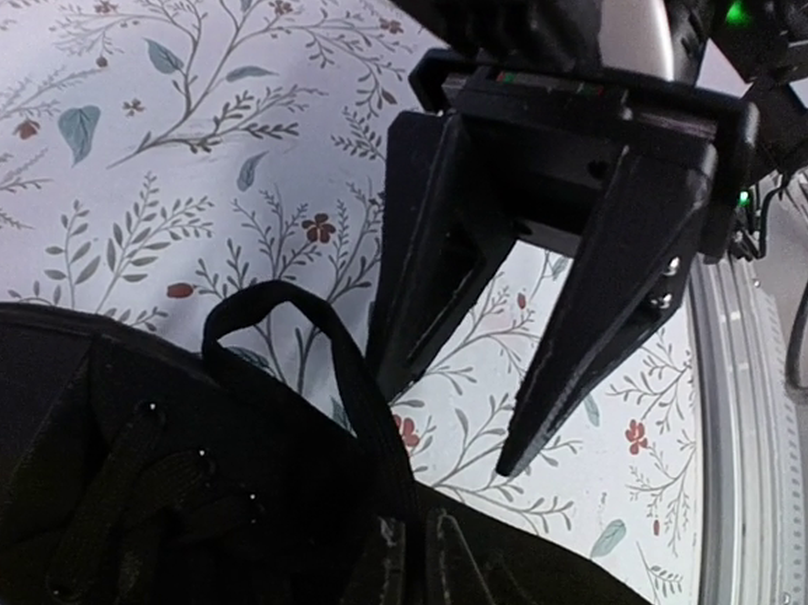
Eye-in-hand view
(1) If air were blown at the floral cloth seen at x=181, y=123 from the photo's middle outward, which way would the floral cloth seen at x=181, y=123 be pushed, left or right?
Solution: Left
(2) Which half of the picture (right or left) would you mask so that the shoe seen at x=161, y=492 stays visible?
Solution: Right
